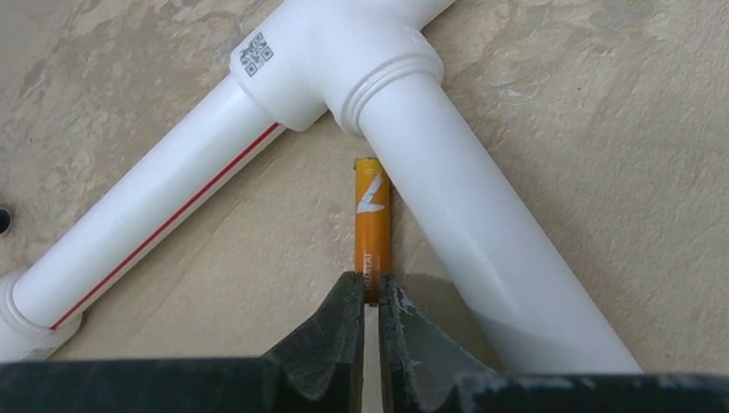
Operator: I'd like the distance from the camera to the surface at (x=194, y=254).
Robot: 7.9 inches.
Operator: need distance the surface at (x=705, y=76) to the surface at (x=355, y=316)
Robot: 4.2 inches.
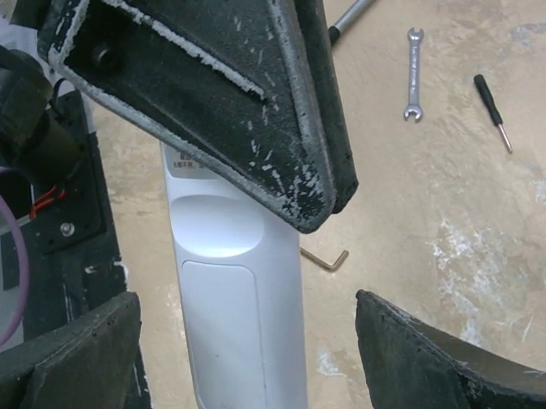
Operator: I'd like the distance from the camera to the surface at (x=378, y=151).
Robot: 15.4 inches.
Operator: need distance the surface at (x=366, y=26) to the surface at (x=300, y=68)
Robot: 15.7 inches.
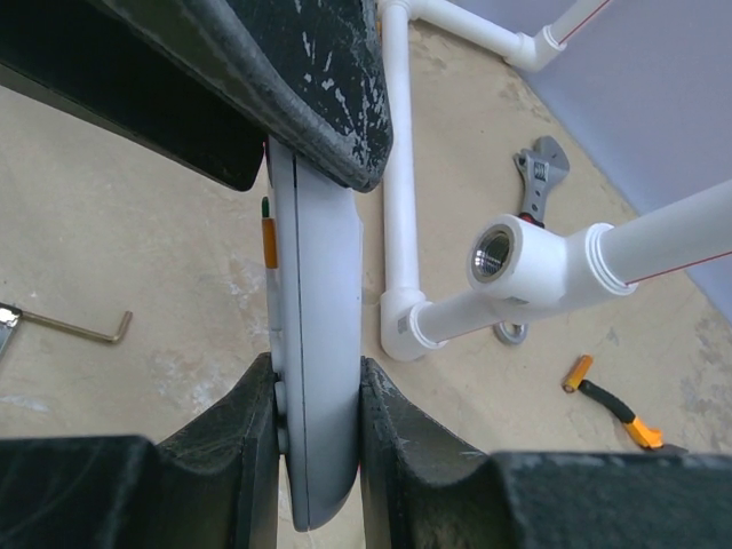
Operator: I'd like the distance from the camera to the surface at (x=716, y=177).
Robot: 22.1 inches.
Operator: need distance the surface at (x=710, y=37) to the surface at (x=199, y=167)
Robot: 22.4 inches.
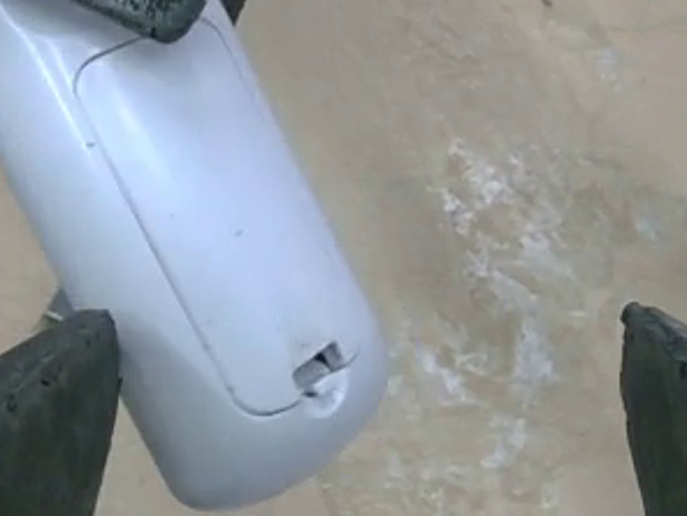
Operator: I'd like the distance from the camera to the surface at (x=500, y=273).
Robot: 15.4 inches.
Operator: need distance the surface at (x=500, y=273) to the surface at (x=161, y=82)
Robot: 10.3 inches.
